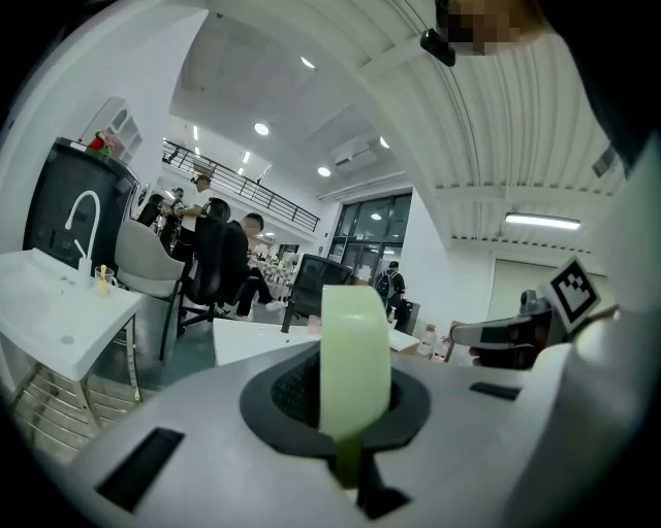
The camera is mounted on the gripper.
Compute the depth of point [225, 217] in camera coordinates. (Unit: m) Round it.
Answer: Around 1.0 m
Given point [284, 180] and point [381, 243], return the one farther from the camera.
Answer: Point [284, 180]
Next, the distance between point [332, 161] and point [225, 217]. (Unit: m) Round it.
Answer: Around 6.3 m
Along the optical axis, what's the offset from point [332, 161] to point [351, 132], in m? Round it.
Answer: Around -1.5 m
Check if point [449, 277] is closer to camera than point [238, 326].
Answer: No
